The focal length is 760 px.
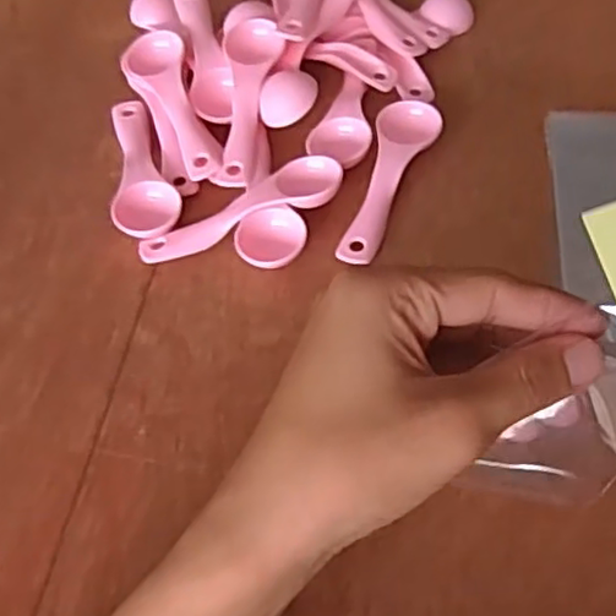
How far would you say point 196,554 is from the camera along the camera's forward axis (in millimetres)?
225

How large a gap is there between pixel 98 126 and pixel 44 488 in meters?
0.245

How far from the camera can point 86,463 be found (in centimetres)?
35.9

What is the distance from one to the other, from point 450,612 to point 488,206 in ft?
0.751

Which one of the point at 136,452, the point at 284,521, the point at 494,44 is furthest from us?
the point at 494,44

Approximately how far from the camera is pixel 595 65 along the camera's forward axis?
0.487m

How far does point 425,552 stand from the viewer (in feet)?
1.039

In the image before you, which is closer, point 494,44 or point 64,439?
point 64,439

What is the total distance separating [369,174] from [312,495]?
0.830 feet

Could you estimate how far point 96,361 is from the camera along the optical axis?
39.4 centimetres

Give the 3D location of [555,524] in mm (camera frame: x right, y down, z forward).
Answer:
(108, 95, 317)

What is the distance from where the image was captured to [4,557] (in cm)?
33.6

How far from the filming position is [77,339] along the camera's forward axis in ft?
1.322

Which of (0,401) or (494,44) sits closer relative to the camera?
(0,401)

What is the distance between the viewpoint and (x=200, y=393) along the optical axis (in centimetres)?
37.7

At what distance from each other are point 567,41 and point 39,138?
0.341 metres

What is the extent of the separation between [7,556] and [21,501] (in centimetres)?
2.6

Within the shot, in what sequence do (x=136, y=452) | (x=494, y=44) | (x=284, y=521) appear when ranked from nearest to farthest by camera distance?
1. (x=284, y=521)
2. (x=136, y=452)
3. (x=494, y=44)

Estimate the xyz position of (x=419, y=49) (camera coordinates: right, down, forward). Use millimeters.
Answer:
(72, -161, 498)

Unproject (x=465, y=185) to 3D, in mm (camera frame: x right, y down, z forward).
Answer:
(92, -69, 440)

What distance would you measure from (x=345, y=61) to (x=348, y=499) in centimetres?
33.9

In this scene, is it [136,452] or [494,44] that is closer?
[136,452]

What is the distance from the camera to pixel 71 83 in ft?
1.742
